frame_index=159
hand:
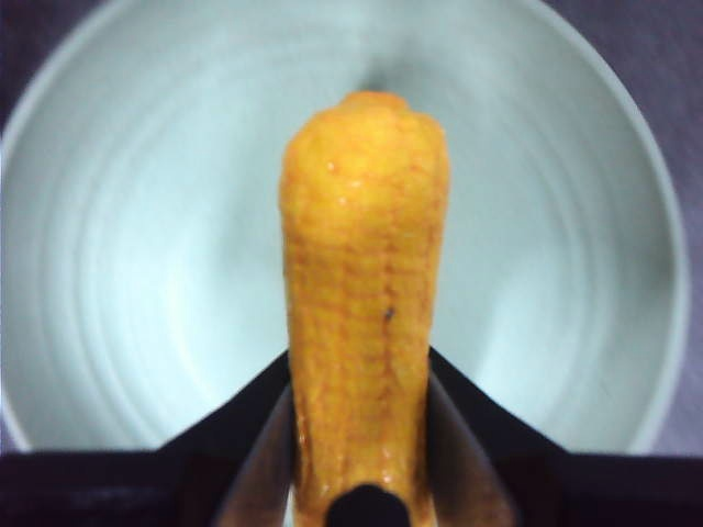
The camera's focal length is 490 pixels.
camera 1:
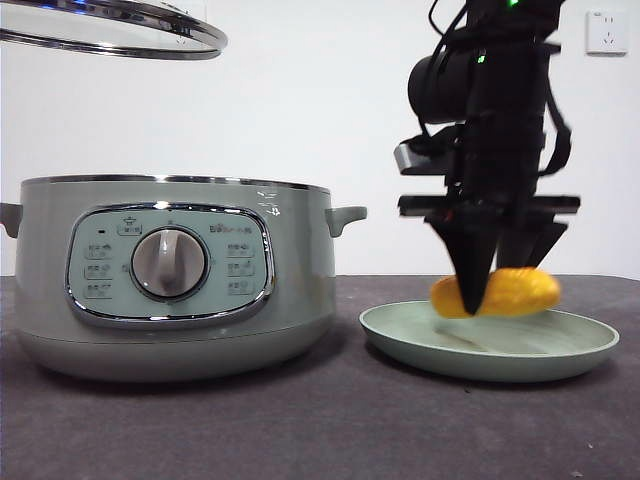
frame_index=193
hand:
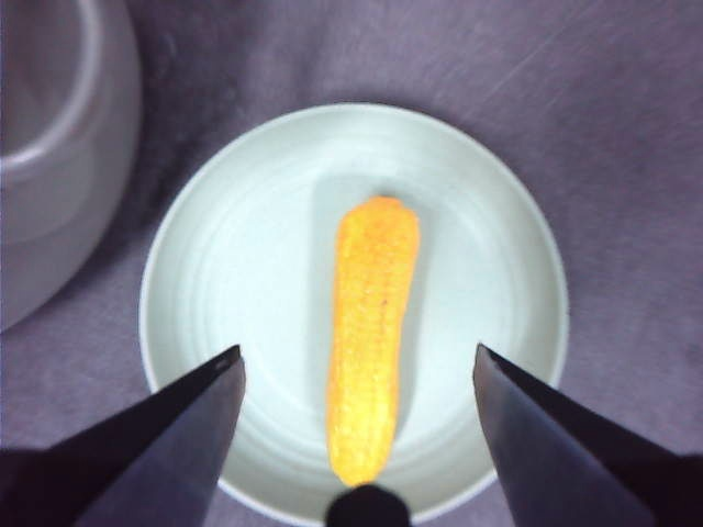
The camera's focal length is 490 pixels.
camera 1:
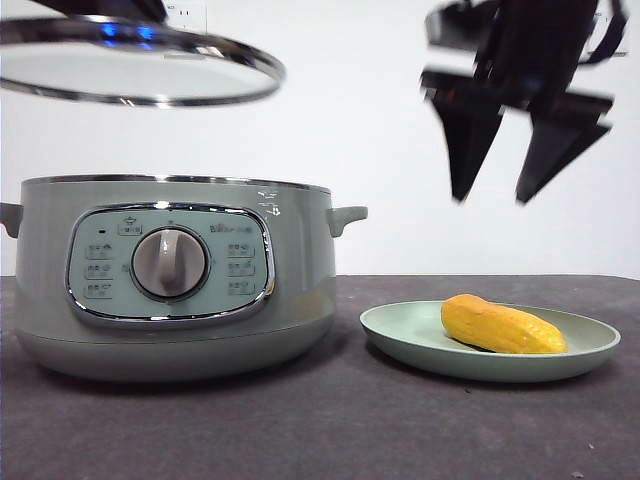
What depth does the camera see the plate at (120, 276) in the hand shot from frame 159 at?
15.8 cm
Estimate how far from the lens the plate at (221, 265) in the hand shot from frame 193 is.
25.4 cm
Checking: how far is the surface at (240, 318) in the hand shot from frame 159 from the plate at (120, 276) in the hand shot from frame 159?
4.0 cm
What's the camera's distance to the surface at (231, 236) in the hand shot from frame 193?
25.3 cm
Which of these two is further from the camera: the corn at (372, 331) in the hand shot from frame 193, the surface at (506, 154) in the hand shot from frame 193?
The surface at (506, 154) in the hand shot from frame 193
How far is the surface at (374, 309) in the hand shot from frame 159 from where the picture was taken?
9.1 cm
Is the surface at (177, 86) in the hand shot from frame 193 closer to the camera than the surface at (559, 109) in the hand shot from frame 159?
No
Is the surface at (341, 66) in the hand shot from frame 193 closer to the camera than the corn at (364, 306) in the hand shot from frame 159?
No
